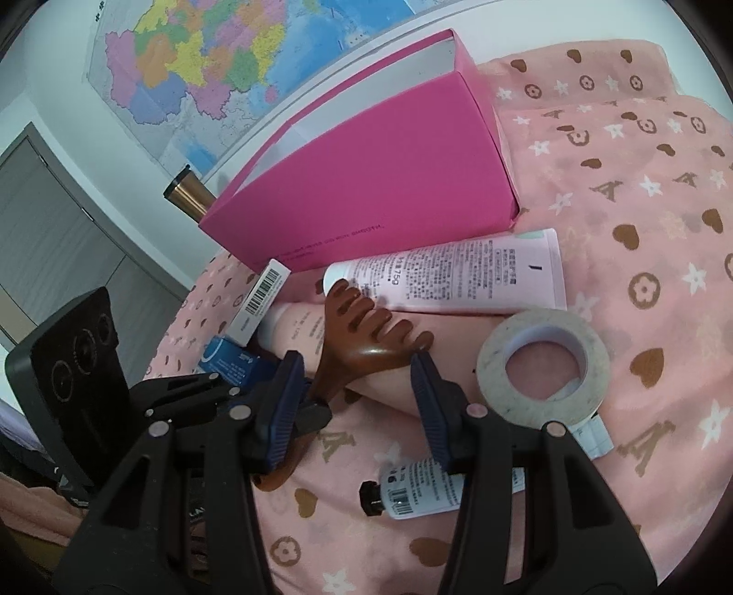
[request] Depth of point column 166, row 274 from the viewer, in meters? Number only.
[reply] 1.28
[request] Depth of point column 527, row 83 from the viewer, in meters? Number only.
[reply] 0.22
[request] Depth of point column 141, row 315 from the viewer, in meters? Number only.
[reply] 1.15
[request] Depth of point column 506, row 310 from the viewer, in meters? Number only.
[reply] 0.12
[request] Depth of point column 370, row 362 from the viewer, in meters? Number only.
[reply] 0.13
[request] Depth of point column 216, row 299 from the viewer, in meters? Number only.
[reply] 0.40
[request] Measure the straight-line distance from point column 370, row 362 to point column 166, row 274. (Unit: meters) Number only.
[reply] 1.55
